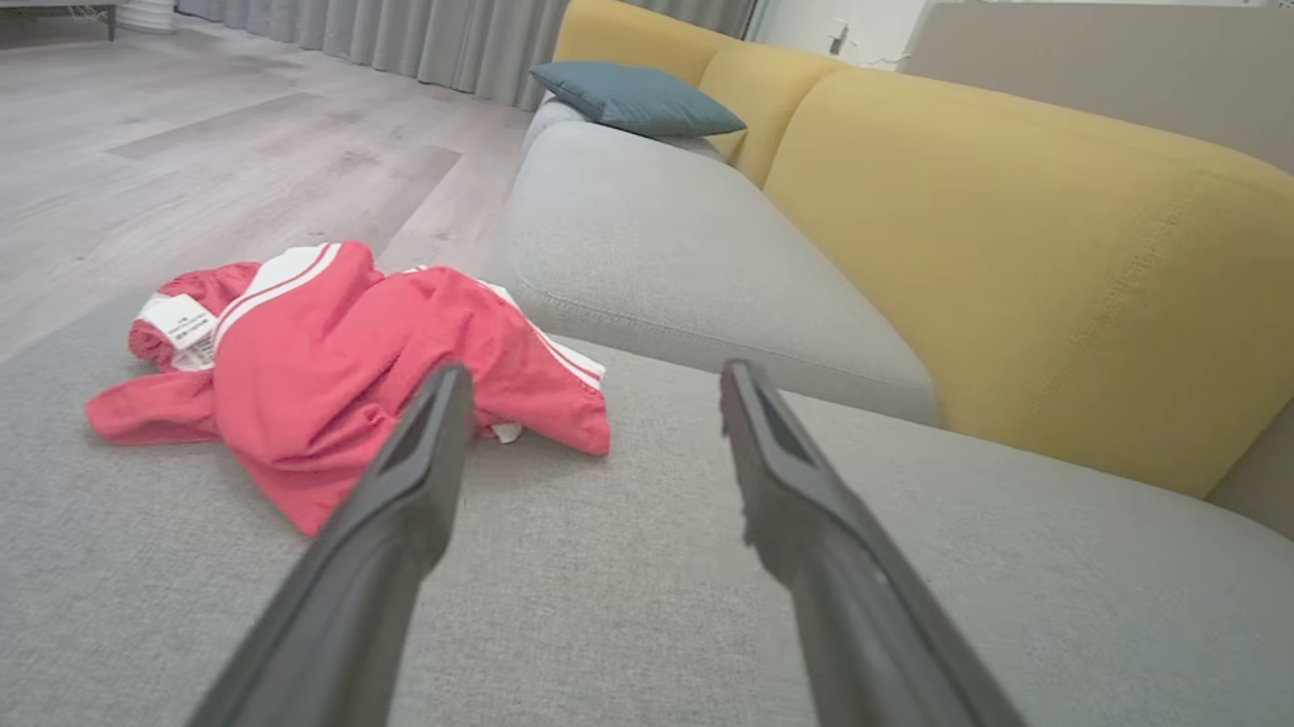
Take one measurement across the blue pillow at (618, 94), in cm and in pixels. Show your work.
True size ≈ 63.6 cm
Edges: (532, 73), (745, 126)
Size in pixels = √((745 − 532)² + (126 − 73)²) = 219 px
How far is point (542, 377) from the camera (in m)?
0.352
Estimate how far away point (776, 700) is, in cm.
26.0
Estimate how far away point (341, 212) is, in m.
1.568
